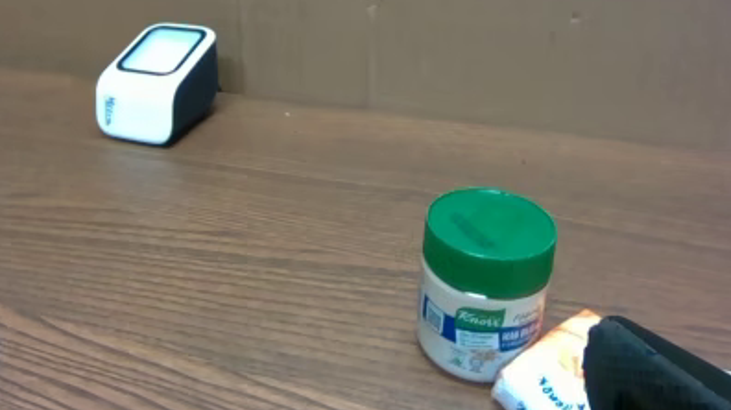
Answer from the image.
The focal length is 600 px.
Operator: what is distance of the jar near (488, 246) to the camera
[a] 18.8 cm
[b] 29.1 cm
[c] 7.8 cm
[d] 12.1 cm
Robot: b
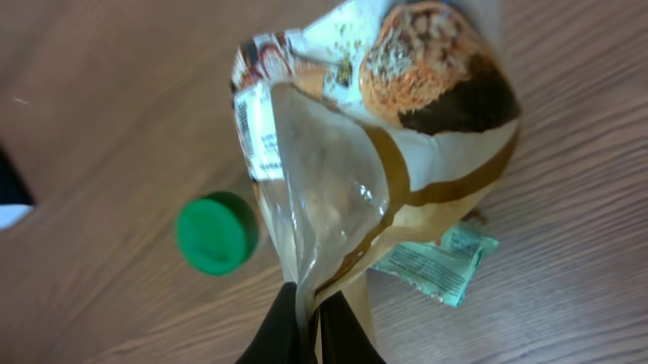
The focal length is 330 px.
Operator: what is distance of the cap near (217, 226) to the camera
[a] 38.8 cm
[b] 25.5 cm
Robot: b
